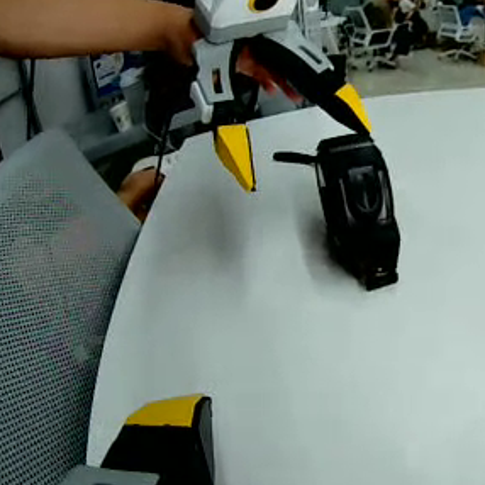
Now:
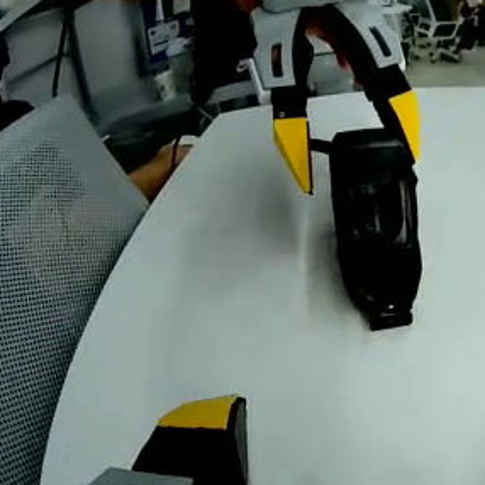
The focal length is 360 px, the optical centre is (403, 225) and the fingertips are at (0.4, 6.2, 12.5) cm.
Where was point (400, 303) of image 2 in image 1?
[388, 265]
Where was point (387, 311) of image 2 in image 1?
[379, 272]
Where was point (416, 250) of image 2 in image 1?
[394, 224]
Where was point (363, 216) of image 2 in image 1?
[354, 198]
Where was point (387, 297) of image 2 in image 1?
[376, 262]
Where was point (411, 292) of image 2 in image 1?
[394, 258]
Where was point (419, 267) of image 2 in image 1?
[398, 238]
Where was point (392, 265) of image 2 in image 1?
[378, 237]
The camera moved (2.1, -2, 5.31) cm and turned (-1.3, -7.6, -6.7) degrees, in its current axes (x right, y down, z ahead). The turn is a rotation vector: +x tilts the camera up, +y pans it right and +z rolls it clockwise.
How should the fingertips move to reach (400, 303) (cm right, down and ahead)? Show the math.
In image 1: (388, 265)
Lens distortion: small
Corrected for the turn = (388, 265) rotated by (1.3, 7.6, 6.7) degrees = (432, 258)
Parallax in y = 258 - 303 = -45 px
Pixels from centre = 258 - 225 = 33 px
Depth = (focal length × move down - pixels from centre × move ahead) / parallax = (360 × (-2) - 33 × 5.31) / (-45) = (-720 - 175.23) / (-45) = -895.23 / (-45) = 19.9 cm
Right of the camera = (x - centre x) × depth / focal length = (400 - 403) × 19.9 / 360 = -0.2 cm
Down from the camera = (y - centre y) × depth / focal length = (303 - 225) × 19.9 / 360 = 4.3 cm
From the fingertips = (right, down, depth) - fingertips = (-0.2, 4.3, 19.9) - (0.4, 6.2, 12.5) = (-0.6, -1.9, 7.4) cm
Between the fingers? no
